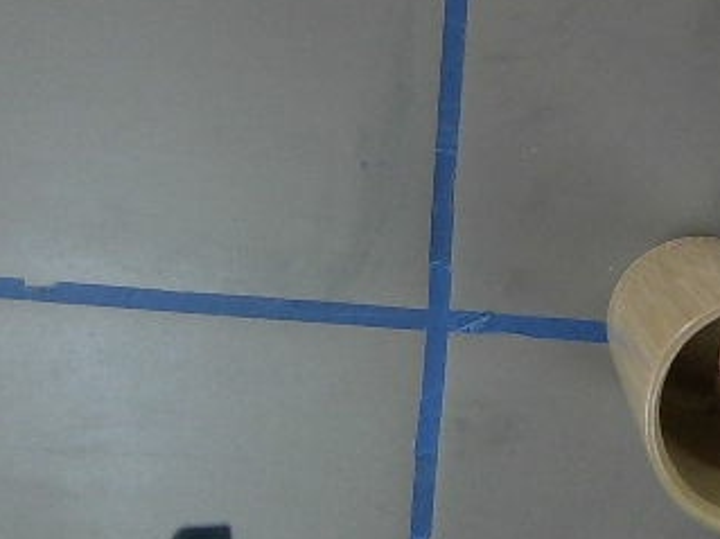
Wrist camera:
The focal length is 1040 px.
**Question:** What's the depth to the surface at (150,339) in cm? A rough figure will do. Use a full sentence.
**Answer:** The estimated depth of the surface at (150,339) from the camera is 50 centimeters.

**Question:** Does the surface at (32,226) fall at a range of less than 65 centimeters from the camera?
**Answer:** Yes.

**Question:** What's the camera depth reading for the surface at (204,145) in cm? A rough figure will do. Use a full sentence.
**Answer:** The depth at the surface at (204,145) is 48 centimeters.

**Question:** how far away is the surface at (5,490) from the camera in this shot
Answer in cm. A rough figure will do. Use a full sentence.
**Answer:** The surface at (5,490) is at a depth of 53 centimeters.

**Question:** distance between the surface at (574,172) and the surface at (204,145) in cm? A rough figure will do. Use a full sentence.
**Answer:** Between the surface at (574,172) and the surface at (204,145), the distance is 17 centimeters.

**Question:** Distance of the surface at (540,366) from the lens in cm? A rough figure will do. Use a full sentence.
**Answer:** The surface at (540,366) appears at a camera distance of 48 centimeters.

